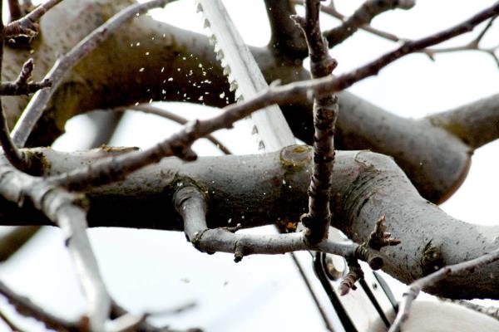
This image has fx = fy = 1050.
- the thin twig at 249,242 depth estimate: 681 mm
